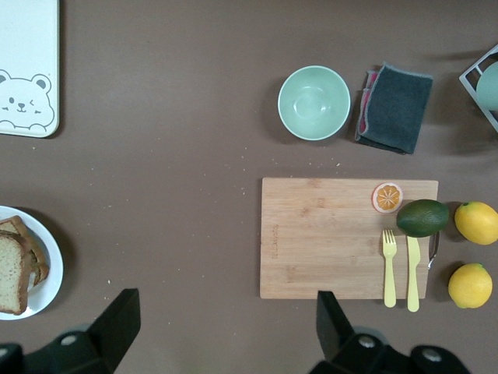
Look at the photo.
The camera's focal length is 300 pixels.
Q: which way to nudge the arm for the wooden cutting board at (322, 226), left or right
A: From what I can see, right.
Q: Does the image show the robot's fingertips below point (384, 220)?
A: Yes.
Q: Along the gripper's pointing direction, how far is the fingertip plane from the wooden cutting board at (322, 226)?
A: Approx. 39.6 cm.
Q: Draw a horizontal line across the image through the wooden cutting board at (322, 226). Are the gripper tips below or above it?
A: The gripper tips appear below the wooden cutting board at (322, 226) in the image.
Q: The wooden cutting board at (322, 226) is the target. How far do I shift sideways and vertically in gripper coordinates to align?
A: The gripper should go 14.9 cm to the right and 5.8 cm down.
